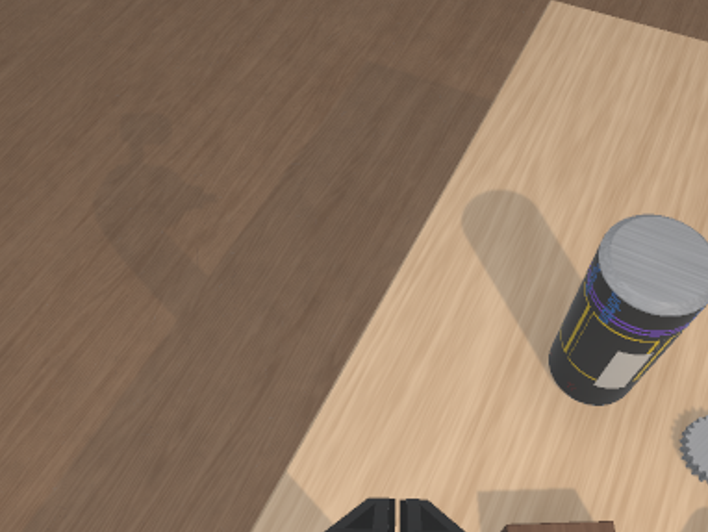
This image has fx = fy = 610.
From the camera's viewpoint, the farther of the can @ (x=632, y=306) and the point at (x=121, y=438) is the point at (x=121, y=438).
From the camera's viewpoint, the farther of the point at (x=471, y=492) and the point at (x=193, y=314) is the point at (x=193, y=314).
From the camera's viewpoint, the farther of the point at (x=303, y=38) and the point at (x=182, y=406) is the point at (x=303, y=38).
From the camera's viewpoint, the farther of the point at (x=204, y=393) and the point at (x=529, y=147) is the point at (x=204, y=393).
